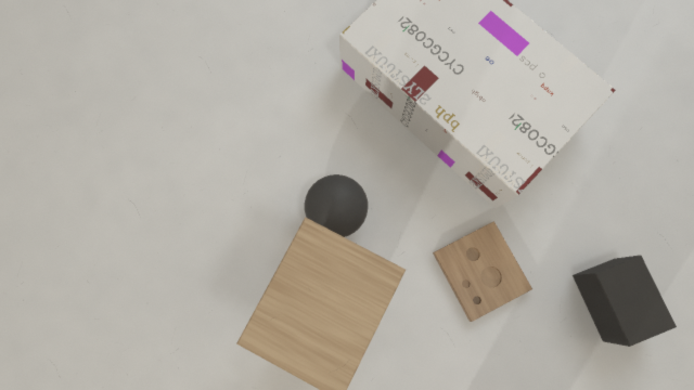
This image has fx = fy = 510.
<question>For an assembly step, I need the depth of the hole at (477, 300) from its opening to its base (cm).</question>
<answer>0.5 centimetres.</answer>
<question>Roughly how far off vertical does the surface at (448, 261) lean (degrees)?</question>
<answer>89°.</answer>
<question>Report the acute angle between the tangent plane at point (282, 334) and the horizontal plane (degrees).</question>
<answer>0°.</answer>
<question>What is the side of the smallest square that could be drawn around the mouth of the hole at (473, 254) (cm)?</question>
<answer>1.3 centimetres.</answer>
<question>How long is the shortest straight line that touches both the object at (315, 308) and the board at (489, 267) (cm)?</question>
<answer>5.5 centimetres.</answer>
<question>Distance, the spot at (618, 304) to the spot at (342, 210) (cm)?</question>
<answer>24.0 centimetres.</answer>
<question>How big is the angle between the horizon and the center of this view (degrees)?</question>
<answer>79°.</answer>
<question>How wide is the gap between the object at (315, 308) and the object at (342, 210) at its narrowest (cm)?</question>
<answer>1.1 centimetres.</answer>
